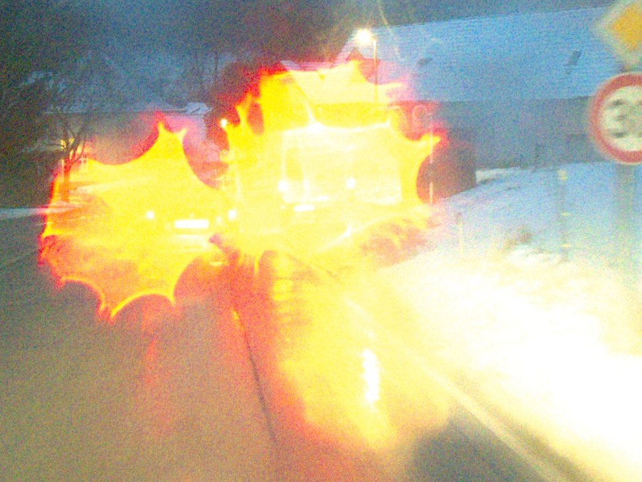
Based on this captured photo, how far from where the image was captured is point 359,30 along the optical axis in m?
75.8

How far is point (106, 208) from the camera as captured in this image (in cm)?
1605

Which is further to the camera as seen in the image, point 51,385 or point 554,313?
point 554,313

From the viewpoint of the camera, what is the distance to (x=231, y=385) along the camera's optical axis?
8068 millimetres

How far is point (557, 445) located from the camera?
274 inches

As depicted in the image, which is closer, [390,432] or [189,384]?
[390,432]

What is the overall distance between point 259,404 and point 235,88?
64.0 metres

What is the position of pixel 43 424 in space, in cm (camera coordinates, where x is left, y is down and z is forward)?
(182, 115, 696)

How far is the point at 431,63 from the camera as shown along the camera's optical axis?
68505 mm

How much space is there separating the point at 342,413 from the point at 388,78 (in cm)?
6384

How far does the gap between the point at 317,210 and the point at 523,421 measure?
2147 centimetres

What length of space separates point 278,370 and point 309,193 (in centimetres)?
1994

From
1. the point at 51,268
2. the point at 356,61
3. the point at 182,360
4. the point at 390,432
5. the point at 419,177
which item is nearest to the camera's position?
the point at 390,432

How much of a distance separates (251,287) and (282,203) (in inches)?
487

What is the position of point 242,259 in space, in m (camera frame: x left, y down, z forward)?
(1.20, 0.27, 16.32)

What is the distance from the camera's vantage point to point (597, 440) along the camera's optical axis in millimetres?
6170

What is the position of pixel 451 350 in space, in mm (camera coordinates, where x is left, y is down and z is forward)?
(-1090, 870, 9138)

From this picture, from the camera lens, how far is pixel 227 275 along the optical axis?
1644cm

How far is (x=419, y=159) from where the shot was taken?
3889 centimetres

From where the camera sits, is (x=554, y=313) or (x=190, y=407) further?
(x=554, y=313)

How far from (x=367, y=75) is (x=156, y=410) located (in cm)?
6579

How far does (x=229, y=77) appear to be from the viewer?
7058cm

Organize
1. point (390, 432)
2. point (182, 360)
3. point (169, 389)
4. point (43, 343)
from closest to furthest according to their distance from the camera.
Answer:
point (390, 432)
point (169, 389)
point (182, 360)
point (43, 343)
